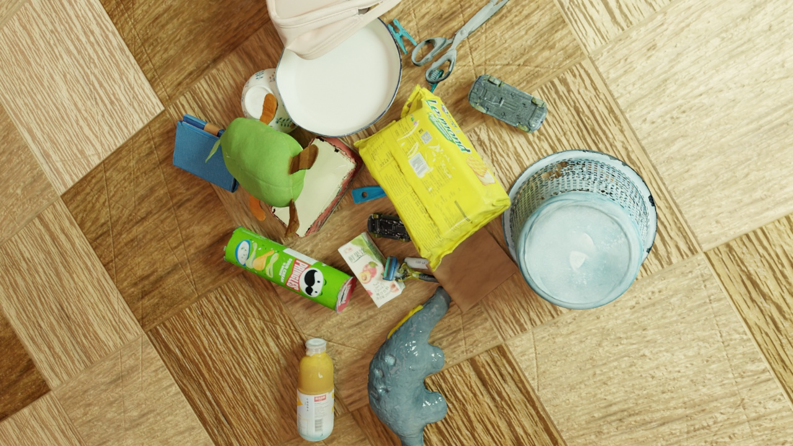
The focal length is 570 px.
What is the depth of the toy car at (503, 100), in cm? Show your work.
Edge pixels: (471, 86), (543, 121)
Physical size ~ 12.0 cm
Apparent size = sqrt((543 - 471)**2 + (121 - 86)**2) = 80 px
Depth = focal length * physical size / apparent size = 570 * 12.0 / 80 = 85.5 cm
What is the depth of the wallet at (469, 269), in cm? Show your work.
Edge pixels: (446, 290), (501, 247)
Physical size ~ 11.3 cm
Apparent size = sqrt((501 - 446)**2 + (290 - 247)**2) = 70 px
Depth = focal length * physical size / apparent size = 570 * 11.3 / 70 = 92.0 cm
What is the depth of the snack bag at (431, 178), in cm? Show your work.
Edge pixels: (391, 122), (472, 235)
Physical size ~ 21.0 cm
Apparent size = sqrt((472 - 391)**2 + (235 - 122)**2) = 139 px
Depth = focal length * physical size / apparent size = 570 * 21.0 / 139 = 86.1 cm
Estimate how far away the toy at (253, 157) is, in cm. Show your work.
Edge pixels: (205, 124), (296, 233)
Physical size ~ 22.5 cm
Apparent size = sqrt((296 - 205)**2 + (233 - 124)**2) = 142 px
Depth = focal length * physical size / apparent size = 570 * 22.5 / 142 = 90.3 cm
